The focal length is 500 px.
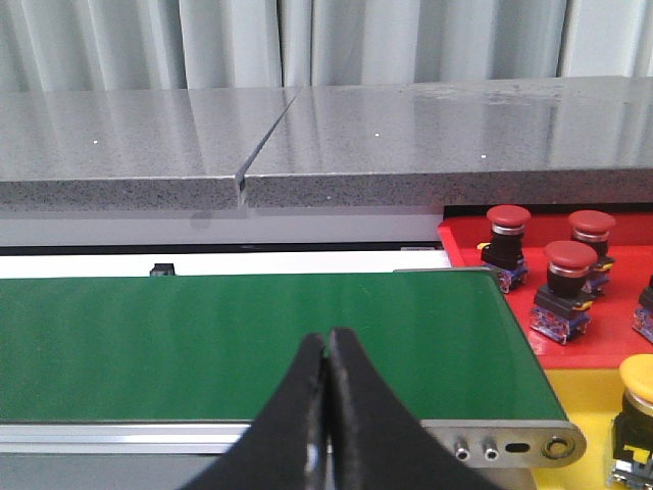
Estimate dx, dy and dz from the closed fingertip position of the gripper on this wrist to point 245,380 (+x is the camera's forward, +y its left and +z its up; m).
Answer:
(0.168, 0.047, -0.051)

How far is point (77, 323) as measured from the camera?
0.342 m

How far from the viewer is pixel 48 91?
112.6 cm

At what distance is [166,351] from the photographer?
0.310 m

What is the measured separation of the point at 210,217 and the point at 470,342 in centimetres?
34.9

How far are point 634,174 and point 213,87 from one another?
877 millimetres

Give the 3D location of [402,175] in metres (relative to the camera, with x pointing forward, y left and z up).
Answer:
(0.520, -0.082, 0.060)

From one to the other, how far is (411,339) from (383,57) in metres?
0.898

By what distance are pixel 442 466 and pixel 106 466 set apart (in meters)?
0.256

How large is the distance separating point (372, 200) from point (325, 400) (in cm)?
45.5

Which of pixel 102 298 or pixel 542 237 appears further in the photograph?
pixel 542 237

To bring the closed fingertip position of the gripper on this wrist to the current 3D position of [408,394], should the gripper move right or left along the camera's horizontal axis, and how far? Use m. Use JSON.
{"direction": "right", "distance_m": 0.043}

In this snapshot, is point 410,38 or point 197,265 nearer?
point 197,265

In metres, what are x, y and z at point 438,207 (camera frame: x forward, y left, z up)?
(0.542, -0.124, 0.028)

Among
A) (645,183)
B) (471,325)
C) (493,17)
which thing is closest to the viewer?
(471,325)

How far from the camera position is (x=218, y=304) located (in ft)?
1.162

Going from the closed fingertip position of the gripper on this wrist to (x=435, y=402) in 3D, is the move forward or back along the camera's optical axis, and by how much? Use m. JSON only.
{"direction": "forward", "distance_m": 0.147}

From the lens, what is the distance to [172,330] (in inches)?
12.99

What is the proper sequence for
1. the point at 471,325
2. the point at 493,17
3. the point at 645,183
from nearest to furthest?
the point at 471,325 < the point at 645,183 < the point at 493,17

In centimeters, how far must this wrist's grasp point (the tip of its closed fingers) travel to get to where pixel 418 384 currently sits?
17.5

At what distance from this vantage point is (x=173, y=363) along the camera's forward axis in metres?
0.299

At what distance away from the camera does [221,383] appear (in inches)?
11.15

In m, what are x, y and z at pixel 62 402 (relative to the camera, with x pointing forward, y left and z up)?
(0.275, 0.141, -0.092)

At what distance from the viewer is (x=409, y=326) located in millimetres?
324

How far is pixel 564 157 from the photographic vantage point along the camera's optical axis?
0.544m

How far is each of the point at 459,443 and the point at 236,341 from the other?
0.144 m

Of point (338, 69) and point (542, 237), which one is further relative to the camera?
point (338, 69)
